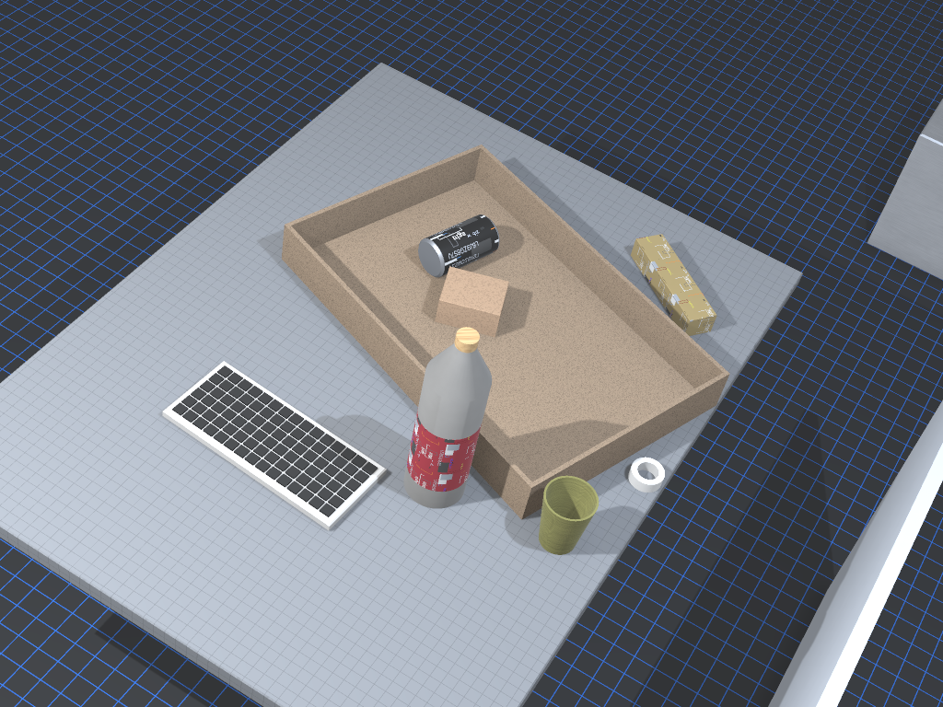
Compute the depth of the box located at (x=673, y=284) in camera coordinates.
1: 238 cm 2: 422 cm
1

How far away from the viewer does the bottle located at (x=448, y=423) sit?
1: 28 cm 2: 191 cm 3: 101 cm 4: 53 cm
2

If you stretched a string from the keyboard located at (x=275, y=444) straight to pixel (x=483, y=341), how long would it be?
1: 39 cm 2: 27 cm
1

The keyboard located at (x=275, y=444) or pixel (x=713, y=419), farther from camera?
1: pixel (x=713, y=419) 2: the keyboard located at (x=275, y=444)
1

